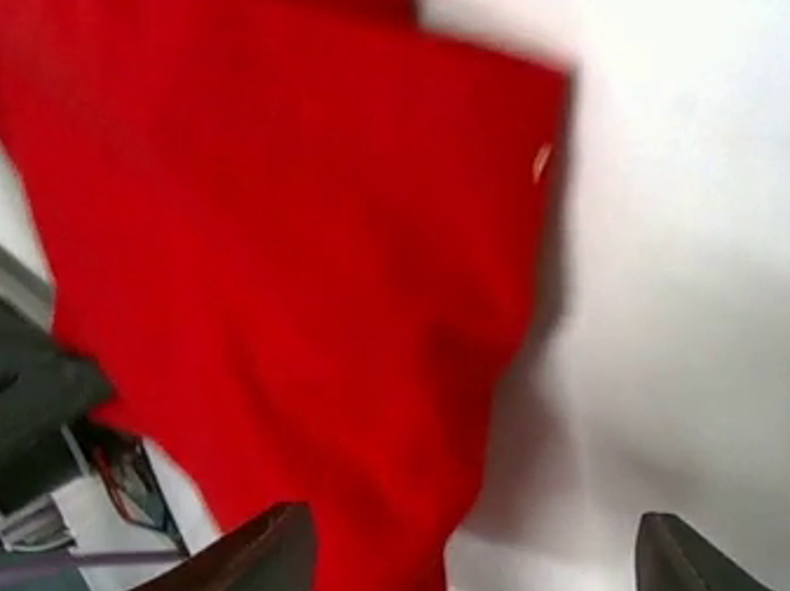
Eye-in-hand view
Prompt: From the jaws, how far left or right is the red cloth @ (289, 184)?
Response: Just about 3.7cm to the left.

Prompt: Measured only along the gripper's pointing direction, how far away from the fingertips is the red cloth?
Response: Approx. 6.8cm.

